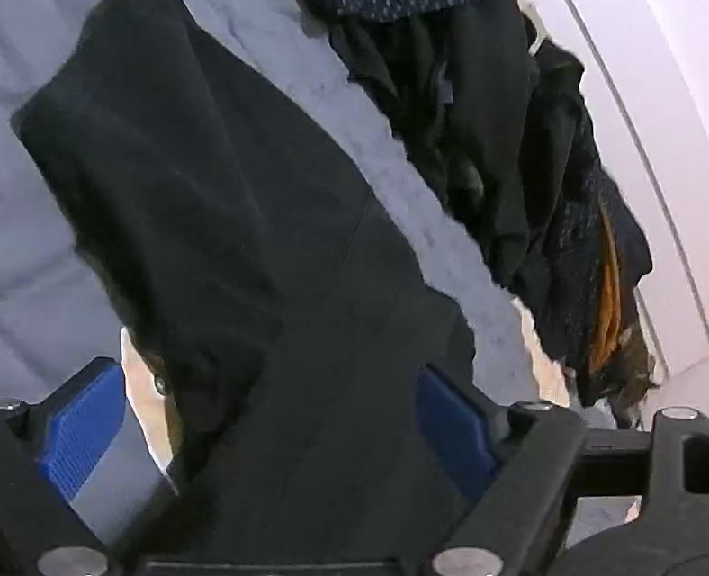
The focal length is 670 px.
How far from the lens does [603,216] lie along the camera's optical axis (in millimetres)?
931

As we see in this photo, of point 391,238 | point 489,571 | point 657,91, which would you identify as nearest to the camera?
point 489,571

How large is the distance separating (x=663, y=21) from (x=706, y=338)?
91.9 cm

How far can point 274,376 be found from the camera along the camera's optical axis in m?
0.253

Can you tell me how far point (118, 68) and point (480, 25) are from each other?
499 millimetres

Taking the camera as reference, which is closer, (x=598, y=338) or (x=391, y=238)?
(x=391, y=238)

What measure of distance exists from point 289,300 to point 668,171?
1.647 meters

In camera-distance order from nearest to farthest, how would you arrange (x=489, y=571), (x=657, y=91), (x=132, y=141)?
1. (x=489, y=571)
2. (x=132, y=141)
3. (x=657, y=91)

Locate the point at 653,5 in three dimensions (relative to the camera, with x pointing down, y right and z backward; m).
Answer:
(-0.699, 0.801, -1.515)

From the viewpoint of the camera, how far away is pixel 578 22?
1.544 m

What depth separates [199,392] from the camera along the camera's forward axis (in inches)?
8.96

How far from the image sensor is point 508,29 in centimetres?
68.0

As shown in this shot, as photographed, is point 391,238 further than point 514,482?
Yes

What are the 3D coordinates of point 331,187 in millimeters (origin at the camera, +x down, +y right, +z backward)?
(-52, -12, -348)

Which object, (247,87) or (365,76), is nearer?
(247,87)

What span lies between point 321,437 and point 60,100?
16.7 cm

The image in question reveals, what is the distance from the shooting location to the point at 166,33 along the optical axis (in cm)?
26.8

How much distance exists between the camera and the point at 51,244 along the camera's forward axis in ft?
0.671

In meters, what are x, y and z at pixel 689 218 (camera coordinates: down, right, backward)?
(-0.166, 0.931, -1.687)

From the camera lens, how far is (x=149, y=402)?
219mm

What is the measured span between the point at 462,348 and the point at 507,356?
27.0cm

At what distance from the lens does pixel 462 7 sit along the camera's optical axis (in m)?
0.642

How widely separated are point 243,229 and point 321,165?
9.4 cm
